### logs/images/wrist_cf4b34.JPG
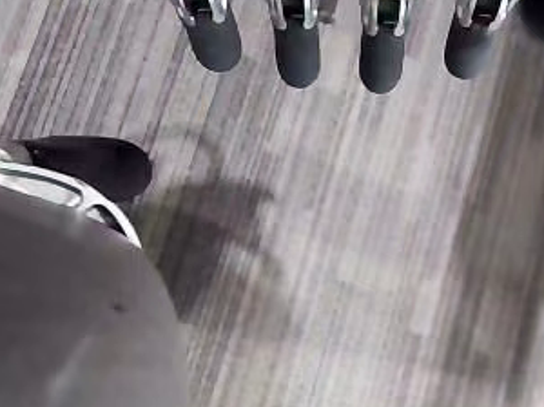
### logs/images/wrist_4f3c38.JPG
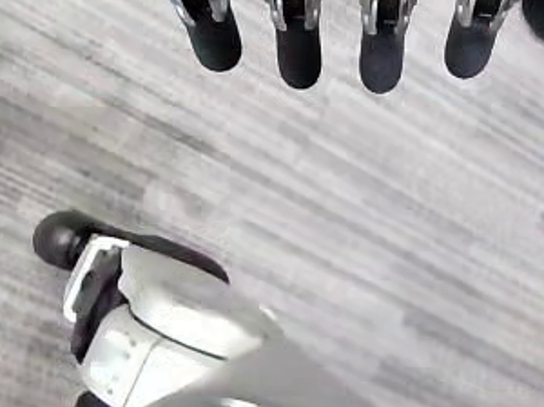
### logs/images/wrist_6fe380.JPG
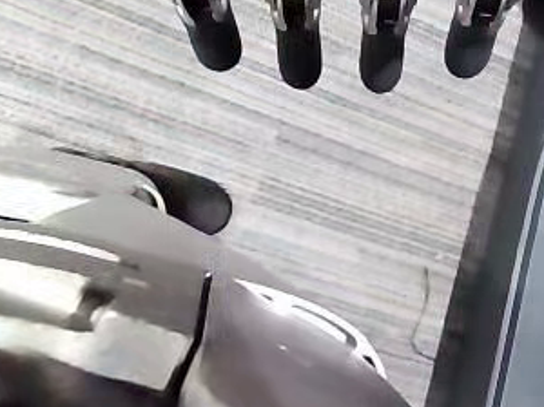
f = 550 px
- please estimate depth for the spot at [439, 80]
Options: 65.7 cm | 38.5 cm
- 65.7 cm
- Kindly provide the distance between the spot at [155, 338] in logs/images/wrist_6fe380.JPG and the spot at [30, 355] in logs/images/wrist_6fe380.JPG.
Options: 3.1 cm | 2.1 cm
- 2.1 cm
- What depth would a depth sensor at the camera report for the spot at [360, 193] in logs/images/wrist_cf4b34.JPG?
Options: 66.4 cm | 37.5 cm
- 66.4 cm
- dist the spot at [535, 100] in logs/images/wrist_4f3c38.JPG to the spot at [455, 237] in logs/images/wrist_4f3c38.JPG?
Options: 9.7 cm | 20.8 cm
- 20.8 cm
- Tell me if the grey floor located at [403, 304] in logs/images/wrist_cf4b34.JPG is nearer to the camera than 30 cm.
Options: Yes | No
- No
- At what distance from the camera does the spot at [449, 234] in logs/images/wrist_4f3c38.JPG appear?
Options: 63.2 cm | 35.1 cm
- 63.2 cm
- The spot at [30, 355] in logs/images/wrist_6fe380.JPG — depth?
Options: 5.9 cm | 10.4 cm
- 10.4 cm
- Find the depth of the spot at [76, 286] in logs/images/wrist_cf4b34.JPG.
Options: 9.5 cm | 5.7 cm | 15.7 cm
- 15.7 cm
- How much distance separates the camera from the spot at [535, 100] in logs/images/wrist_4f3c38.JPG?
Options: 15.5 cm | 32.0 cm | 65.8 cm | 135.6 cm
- 65.8 cm
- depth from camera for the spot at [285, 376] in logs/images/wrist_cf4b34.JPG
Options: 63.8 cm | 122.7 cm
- 63.8 cm
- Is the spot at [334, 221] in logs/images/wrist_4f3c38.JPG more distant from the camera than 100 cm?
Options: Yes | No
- No
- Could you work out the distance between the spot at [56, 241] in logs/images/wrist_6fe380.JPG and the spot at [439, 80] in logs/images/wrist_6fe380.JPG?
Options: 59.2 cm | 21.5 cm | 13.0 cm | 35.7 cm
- 59.2 cm
